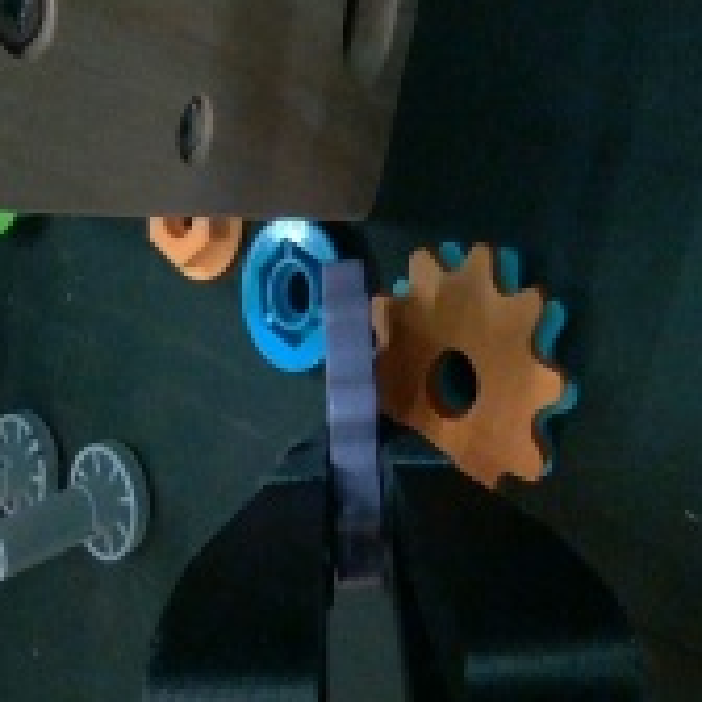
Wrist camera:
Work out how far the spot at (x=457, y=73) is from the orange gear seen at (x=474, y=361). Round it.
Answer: about 6 centimetres
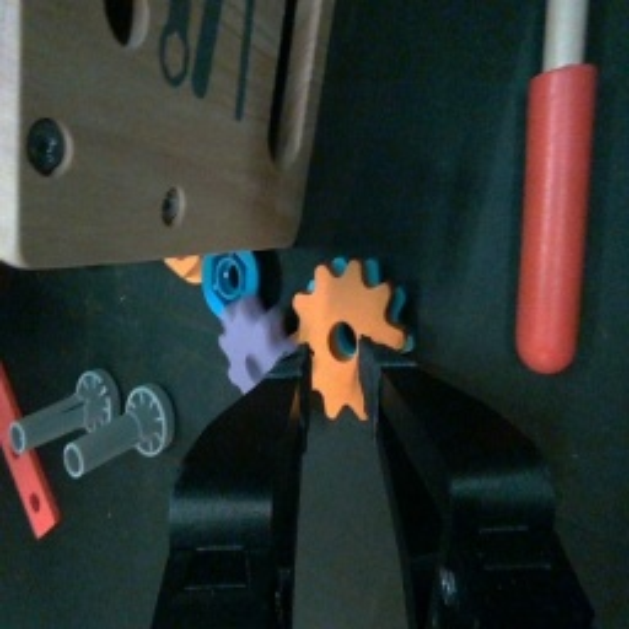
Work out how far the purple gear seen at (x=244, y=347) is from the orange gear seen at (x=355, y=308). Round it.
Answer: about 6 centimetres
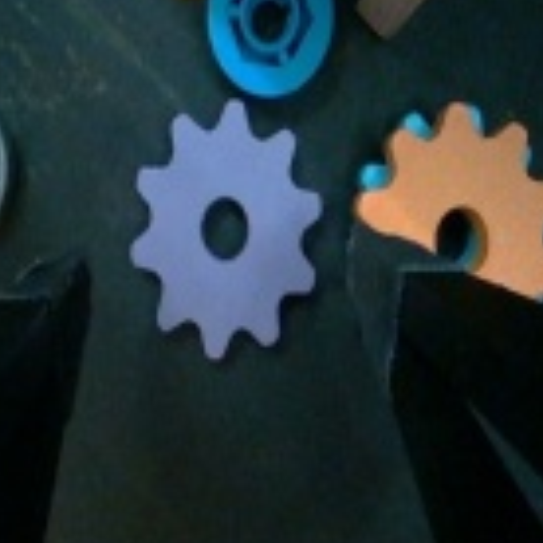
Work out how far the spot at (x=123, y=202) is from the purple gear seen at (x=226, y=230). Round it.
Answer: about 3 centimetres
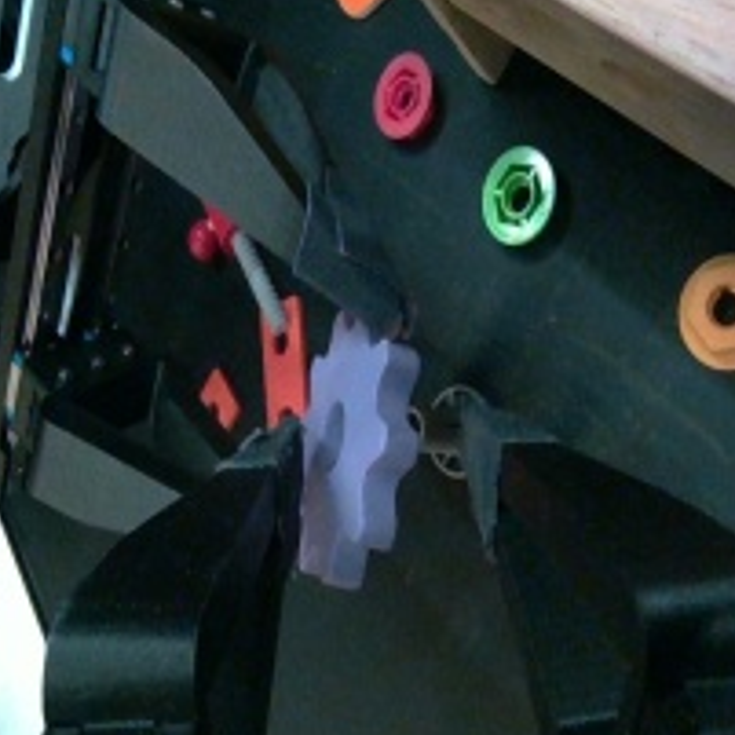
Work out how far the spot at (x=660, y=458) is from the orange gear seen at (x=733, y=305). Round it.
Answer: about 5 centimetres
